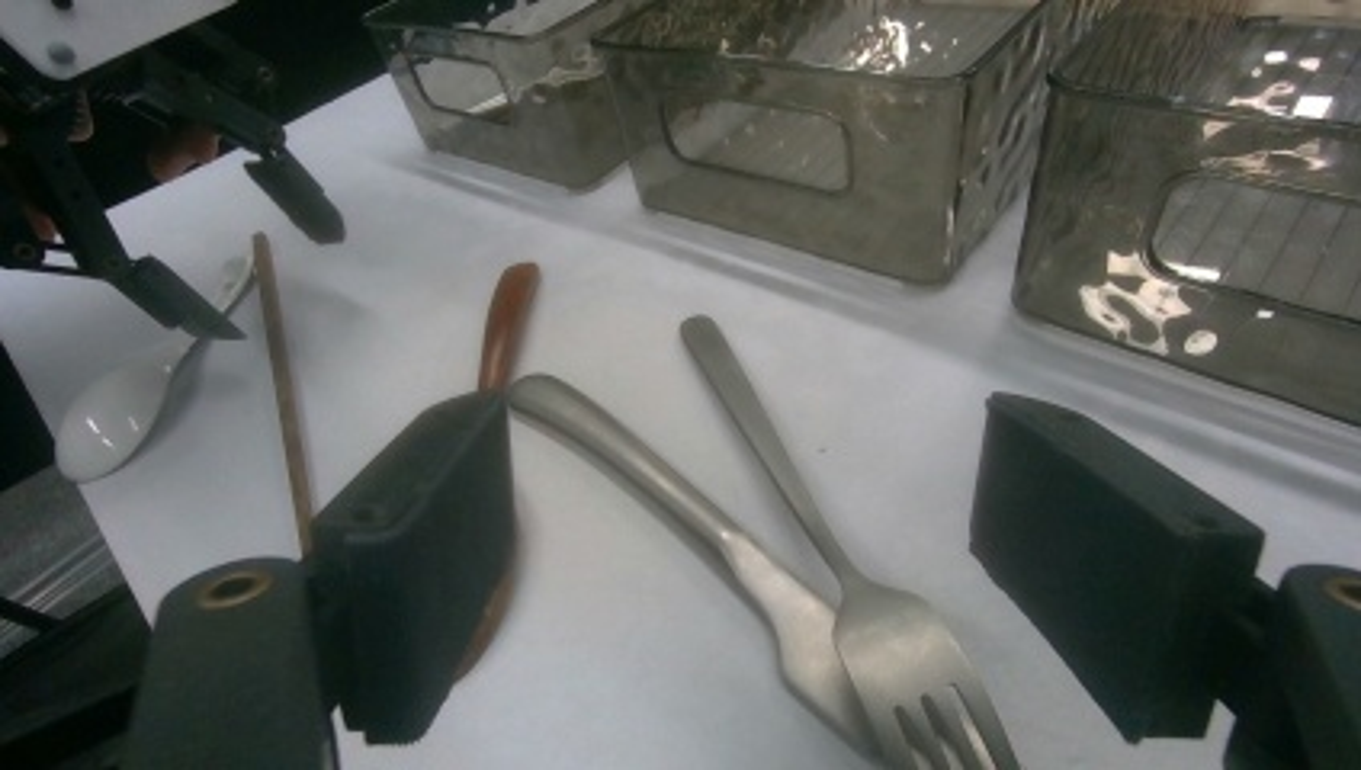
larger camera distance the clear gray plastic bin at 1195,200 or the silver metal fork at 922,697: The clear gray plastic bin.
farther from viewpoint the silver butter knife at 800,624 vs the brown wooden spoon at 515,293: The brown wooden spoon.
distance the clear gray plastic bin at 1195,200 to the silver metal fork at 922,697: 22.0 centimetres.
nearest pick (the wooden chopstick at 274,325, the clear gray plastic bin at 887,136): The clear gray plastic bin.
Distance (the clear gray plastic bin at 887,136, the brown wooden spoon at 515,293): 15.3 centimetres.
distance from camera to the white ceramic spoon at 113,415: 29.2 centimetres.
